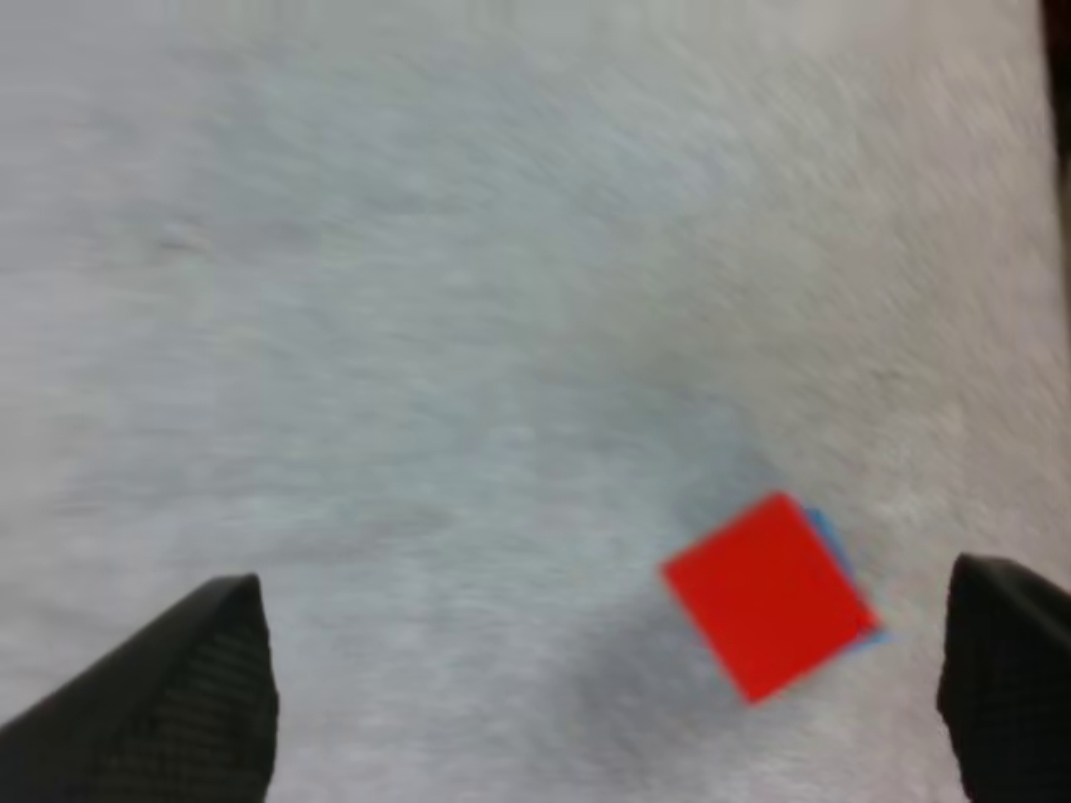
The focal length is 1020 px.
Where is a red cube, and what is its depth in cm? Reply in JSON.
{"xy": [768, 593], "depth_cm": 24.3}
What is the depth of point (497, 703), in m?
0.308
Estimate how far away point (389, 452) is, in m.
0.315
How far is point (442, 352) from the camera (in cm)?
31.7
